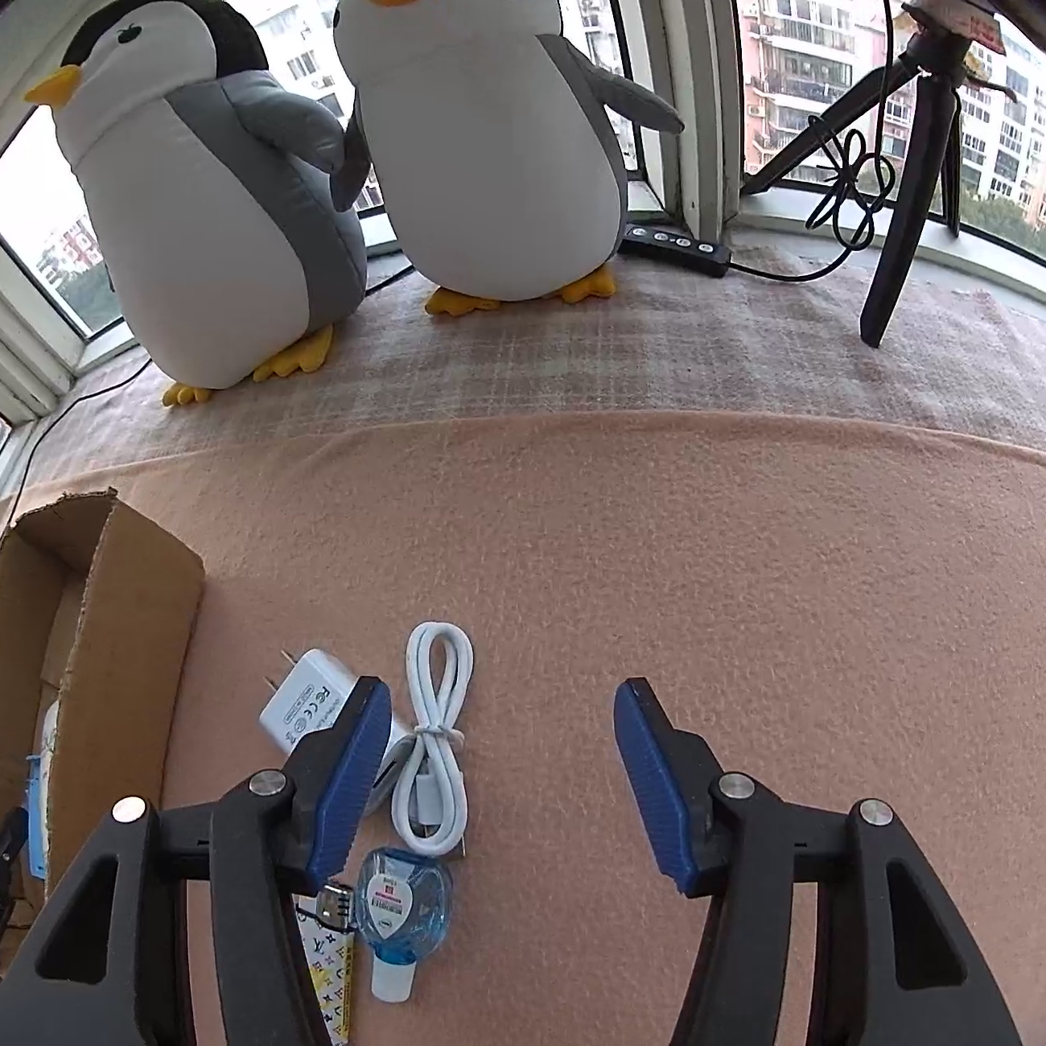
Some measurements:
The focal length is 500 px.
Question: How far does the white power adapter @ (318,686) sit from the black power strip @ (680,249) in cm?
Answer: around 28.3 cm

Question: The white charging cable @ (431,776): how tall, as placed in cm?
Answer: around 1.7 cm

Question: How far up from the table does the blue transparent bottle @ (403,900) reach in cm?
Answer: around 1.7 cm

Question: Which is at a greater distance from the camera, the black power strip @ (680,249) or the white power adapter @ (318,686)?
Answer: the black power strip

